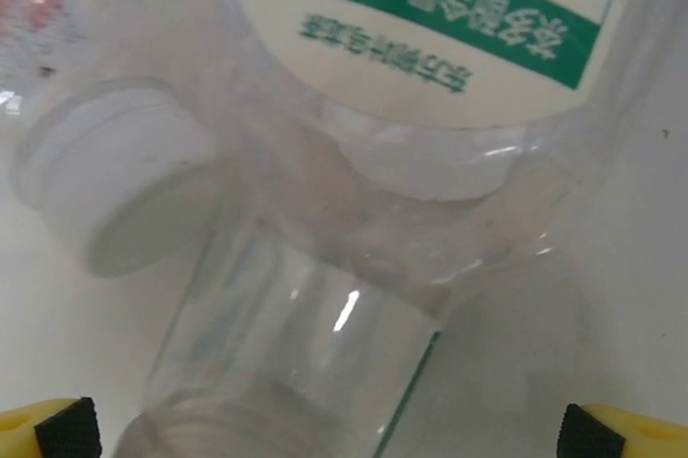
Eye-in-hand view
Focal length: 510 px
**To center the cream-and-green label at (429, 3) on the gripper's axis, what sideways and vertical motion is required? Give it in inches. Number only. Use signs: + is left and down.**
(-0.4, -2.8)

